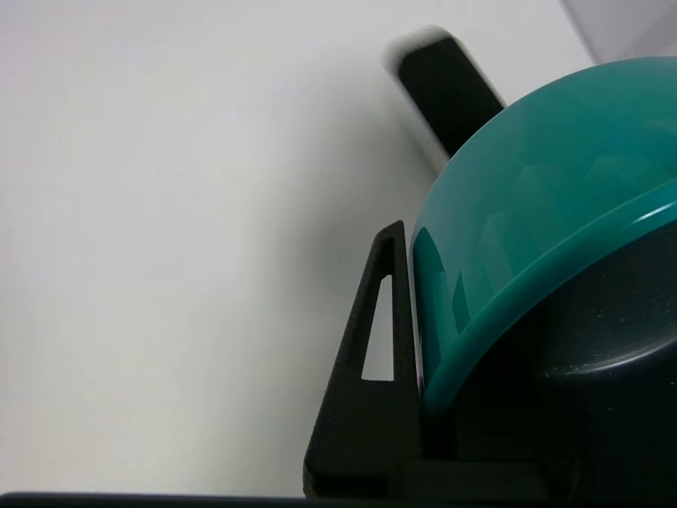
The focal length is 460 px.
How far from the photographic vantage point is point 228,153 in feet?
1.06

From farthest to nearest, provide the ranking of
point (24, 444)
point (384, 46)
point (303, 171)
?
point (384, 46) > point (303, 171) > point (24, 444)

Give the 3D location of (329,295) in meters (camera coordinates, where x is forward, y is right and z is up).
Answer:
(0.308, -0.005, -0.028)

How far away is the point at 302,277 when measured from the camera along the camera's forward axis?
30.8 cm

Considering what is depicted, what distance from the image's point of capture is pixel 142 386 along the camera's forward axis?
27.2cm

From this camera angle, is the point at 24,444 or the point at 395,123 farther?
the point at 395,123

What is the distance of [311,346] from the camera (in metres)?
0.30

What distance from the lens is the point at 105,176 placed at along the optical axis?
0.30 metres

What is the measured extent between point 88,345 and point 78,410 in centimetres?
3.6

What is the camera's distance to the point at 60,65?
1.040 feet

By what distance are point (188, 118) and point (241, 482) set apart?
0.24 m

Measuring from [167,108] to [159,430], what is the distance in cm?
20.7

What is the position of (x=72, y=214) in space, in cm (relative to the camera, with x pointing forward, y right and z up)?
(29.2, -16.1, 2.4)

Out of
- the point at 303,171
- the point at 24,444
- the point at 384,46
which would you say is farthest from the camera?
the point at 384,46

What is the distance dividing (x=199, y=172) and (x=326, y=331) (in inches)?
5.33

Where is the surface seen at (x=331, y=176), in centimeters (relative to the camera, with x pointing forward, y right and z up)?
(33.3, -0.4, 5.5)

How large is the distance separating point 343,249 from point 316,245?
0.02m

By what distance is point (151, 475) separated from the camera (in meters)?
0.26

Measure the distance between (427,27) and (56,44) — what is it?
0.28 meters

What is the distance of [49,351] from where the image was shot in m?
0.27

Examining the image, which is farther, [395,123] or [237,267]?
[395,123]

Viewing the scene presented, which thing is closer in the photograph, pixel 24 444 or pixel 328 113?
pixel 24 444

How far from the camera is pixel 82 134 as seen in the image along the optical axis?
30.7 centimetres
